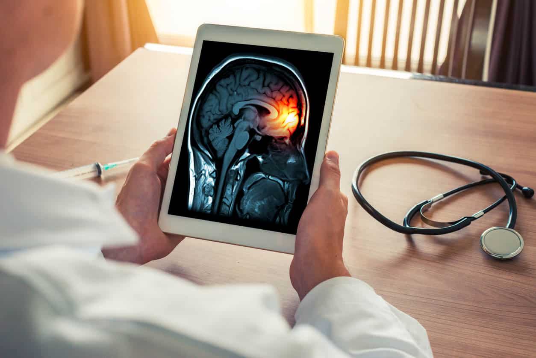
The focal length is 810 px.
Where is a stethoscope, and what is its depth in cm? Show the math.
Pixel: (488, 238)
Edges: (353, 179), (514, 222)
Apparent size = √((514 - 353)² + (222 - 179)²) = 167 px
Actual size ≈ 18.7 cm
Depth = focal length · actual size / apparent size = 810 · 18.7 / 167 = 90.7 cm
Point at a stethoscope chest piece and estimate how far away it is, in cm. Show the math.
Pixel: (502, 242)
Edges: (480, 239), (522, 246)
Apparent size = √((522 - 480)² + (246 - 239)²) = 43 px
Actual size ≈ 4.7 cm
Depth = focal length · actual size / apparent size = 810 · 4.7 / 43 = 88.5 cm
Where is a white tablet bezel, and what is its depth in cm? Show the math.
Pixel: (257, 40)
Edges: (213, 240), (282, 32)
Apparent size = √((282 - 213)² + (240 - 32)²) = 219 px
Actual size ≈ 24.2 cm
Depth = focal length · actual size / apparent size = 810 · 24.2 / 219 = 89.5 cm
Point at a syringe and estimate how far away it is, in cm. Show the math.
Pixel: (92, 170)
Edges: (54, 176), (138, 158)
Apparent size = √((138 - 54)² + (176 - 158)²) = 86 px
Actual size ≈ 10.6 cm
Depth = focal length · actual size / apparent size = 810 · 10.6 / 86 = 99.8 cm
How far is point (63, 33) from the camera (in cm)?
66.9
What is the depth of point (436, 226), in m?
0.908
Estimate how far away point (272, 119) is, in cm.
90.0
